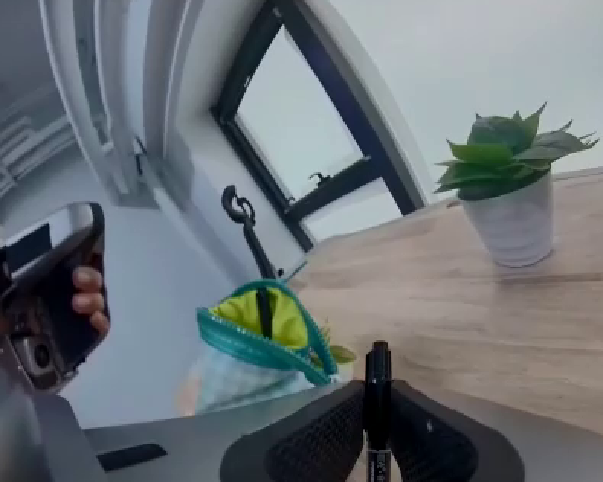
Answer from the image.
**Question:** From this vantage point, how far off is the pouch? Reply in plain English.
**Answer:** Close to 13.5 centimetres.

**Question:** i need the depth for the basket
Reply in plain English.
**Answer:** I can't spot any basket.

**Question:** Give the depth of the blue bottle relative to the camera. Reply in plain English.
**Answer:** I don't see any blue bottle in this image.

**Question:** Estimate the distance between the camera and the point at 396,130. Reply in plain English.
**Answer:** 83.1 centimetres from the camera.

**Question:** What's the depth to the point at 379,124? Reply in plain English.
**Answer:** The depth is 81.0 centimetres.

